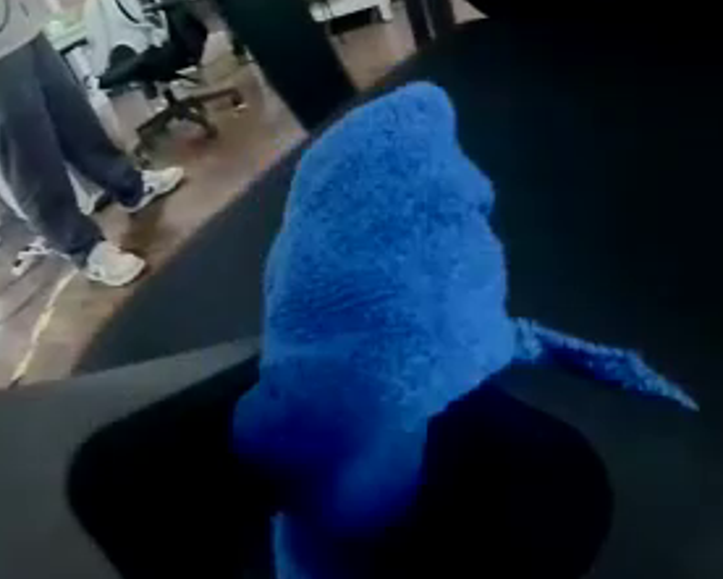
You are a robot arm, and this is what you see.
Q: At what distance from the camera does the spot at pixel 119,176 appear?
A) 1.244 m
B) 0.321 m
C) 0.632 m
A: A
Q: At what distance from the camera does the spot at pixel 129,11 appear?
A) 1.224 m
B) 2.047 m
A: A
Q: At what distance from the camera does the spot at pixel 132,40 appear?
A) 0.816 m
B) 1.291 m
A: B
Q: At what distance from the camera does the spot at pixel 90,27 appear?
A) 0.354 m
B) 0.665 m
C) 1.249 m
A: C
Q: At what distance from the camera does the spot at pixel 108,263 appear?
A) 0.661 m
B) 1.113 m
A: B
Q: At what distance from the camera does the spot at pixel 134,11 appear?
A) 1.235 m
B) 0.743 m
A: A
